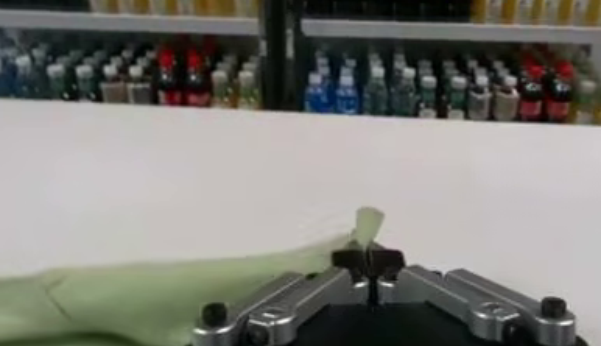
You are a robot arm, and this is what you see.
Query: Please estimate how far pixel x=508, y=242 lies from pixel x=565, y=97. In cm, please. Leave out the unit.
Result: 106.5
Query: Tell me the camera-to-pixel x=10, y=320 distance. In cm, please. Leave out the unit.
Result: 33.7
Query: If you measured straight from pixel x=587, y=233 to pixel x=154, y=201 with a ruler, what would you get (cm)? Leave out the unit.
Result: 37.4
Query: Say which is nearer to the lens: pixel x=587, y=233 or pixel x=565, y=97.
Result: pixel x=587, y=233
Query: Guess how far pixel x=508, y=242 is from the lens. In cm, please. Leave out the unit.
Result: 40.6
